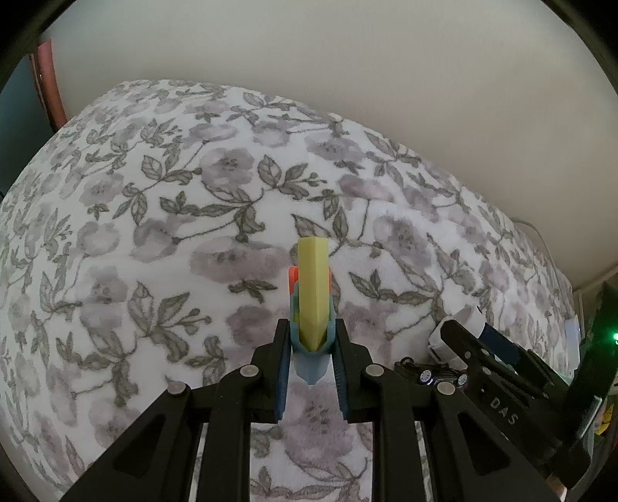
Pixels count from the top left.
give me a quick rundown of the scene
A black robot gripper is over a surface covered in white fabric with a grey floral print. Its fingers are around an upright yellowish item with pale blue and a bit of red-orange behind it. Off to the right, partly behind the gripper hardware, there's a small white object and a small dark one.

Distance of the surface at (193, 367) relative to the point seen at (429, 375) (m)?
0.177 m

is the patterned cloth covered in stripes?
No, the cloth has a floral pattern with grey flowers and leaves.

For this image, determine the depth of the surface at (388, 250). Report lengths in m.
Close to 0.224 m.

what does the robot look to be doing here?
Gripping or handling a small yellowish object

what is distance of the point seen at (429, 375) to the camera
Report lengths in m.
About 0.149 m.

